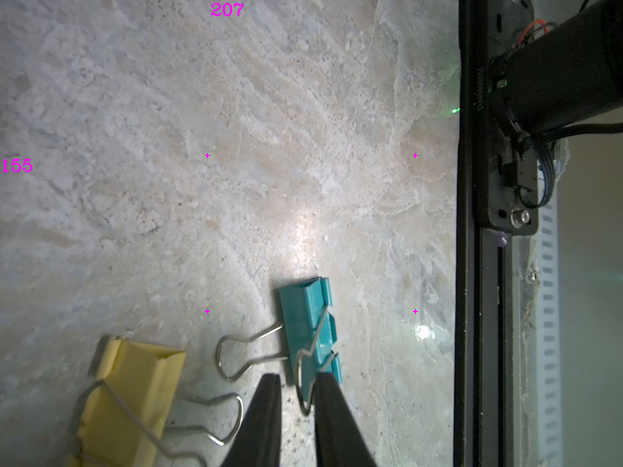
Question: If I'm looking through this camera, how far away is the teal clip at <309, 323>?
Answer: around 118 millimeters

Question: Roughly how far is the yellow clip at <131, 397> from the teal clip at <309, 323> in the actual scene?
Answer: around 70 millimeters

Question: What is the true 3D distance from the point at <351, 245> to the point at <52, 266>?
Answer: around 133 millimeters

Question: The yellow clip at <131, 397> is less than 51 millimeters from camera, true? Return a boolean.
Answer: false

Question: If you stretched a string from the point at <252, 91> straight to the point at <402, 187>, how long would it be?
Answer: around 106 millimeters

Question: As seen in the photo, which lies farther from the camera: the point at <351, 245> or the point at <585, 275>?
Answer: the point at <585, 275>

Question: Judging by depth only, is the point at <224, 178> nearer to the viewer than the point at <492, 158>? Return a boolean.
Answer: true

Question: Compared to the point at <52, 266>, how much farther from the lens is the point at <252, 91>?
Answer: around 42 millimeters

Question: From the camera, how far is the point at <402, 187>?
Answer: around 175 millimeters

